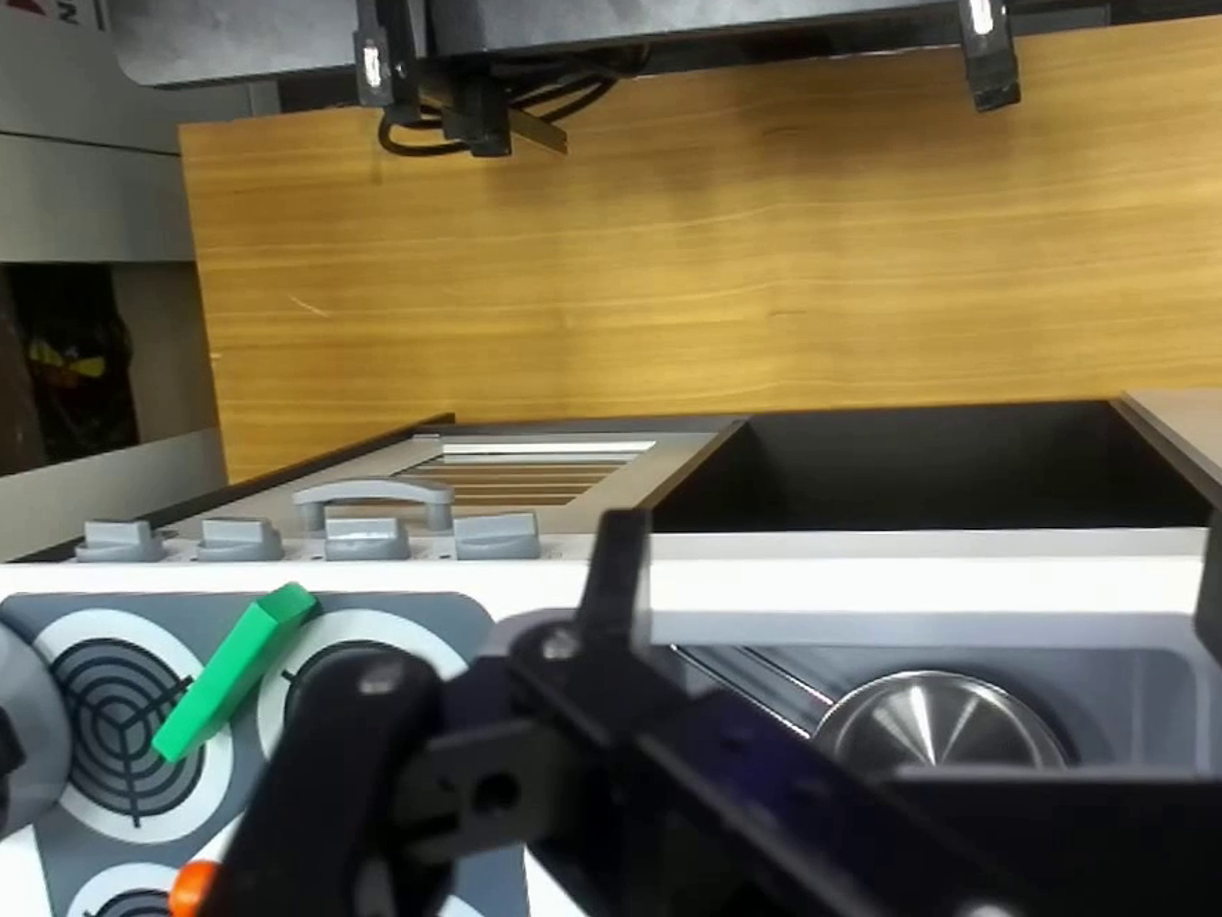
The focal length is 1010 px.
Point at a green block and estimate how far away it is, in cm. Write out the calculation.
Pixel: (260, 638)
Edge pixels: (164, 757), (300, 587)
Size in pixels = sqrt((300 - 164)^2 + (757 - 587)^2) = 218 px
Physical size ≈ 9.7 cm
Depth = focal length * physical size / size in pixels = 1010 * 9.7 / 218 = 44.9 cm
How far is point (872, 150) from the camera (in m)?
0.882
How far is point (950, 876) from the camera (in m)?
0.073
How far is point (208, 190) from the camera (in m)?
0.986
